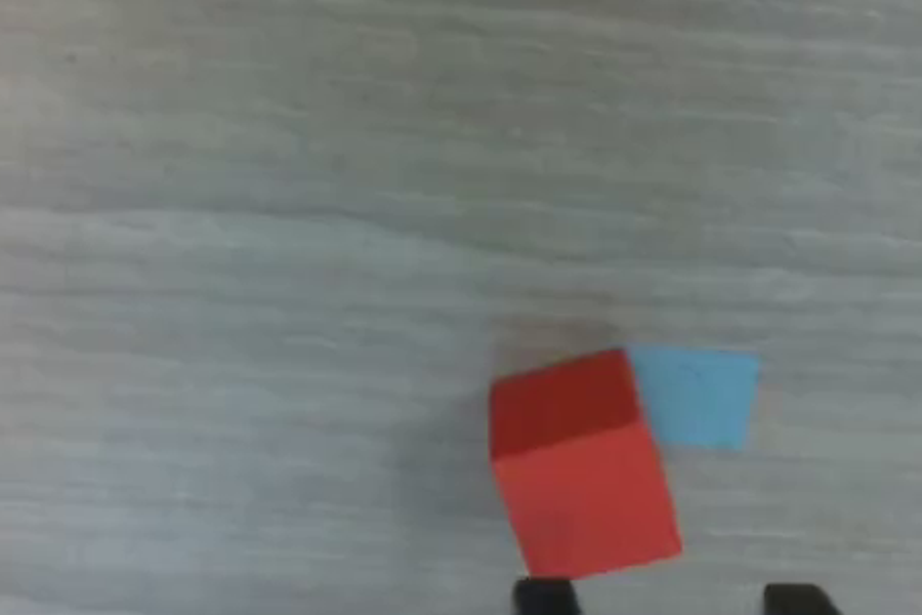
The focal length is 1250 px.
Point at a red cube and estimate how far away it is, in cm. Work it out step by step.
Pixel: (574, 456)
Edge pixels: (552, 367), (604, 570)
Apparent size = √((604 − 552)² + (570 − 367)²) = 210 px
True size ≈ 3.4 cm
Depth = focal length × true size ÷ apparent size = 1250 × 3.4 ÷ 210 = 20.2 cm
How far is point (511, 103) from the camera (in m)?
0.201
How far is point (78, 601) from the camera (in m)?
0.240
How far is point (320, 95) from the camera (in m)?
0.202
